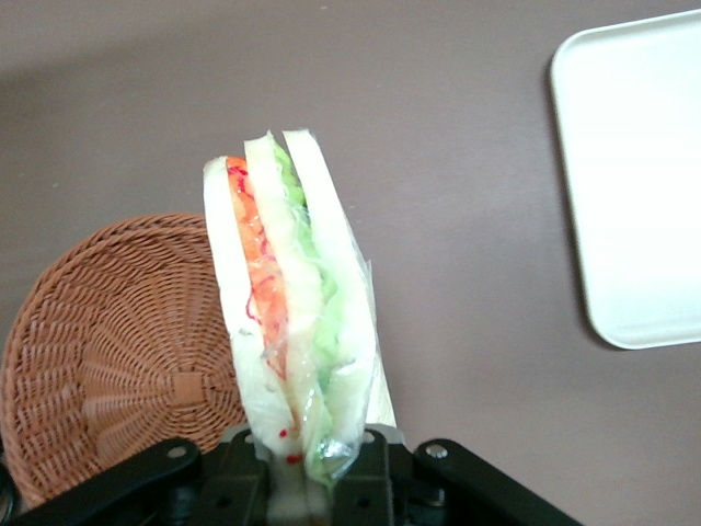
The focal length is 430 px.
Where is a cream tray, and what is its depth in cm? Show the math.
Location: (633, 164)
Edge pixels: (624, 23), (624, 349)
Apparent size = 349 - 23 = 326 px
True size ≈ 26.9 cm
Depth = focal length · true size / apparent size = 430 · 26.9 / 326 = 35.5 cm
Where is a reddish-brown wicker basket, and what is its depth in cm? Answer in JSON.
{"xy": [103, 340], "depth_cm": 37.3}
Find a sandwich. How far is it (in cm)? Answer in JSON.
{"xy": [287, 301], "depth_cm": 13.0}
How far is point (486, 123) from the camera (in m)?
0.364
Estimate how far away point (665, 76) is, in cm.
34.9
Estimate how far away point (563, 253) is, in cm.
35.6
